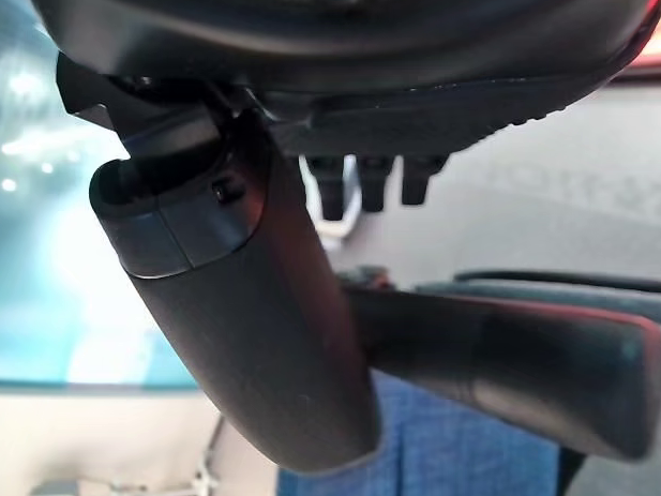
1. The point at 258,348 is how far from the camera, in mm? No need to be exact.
71 mm or so.
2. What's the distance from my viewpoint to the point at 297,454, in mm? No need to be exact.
86 mm.
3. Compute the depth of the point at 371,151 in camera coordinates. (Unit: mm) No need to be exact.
Roughly 84 mm.
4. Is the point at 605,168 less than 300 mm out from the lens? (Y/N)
N
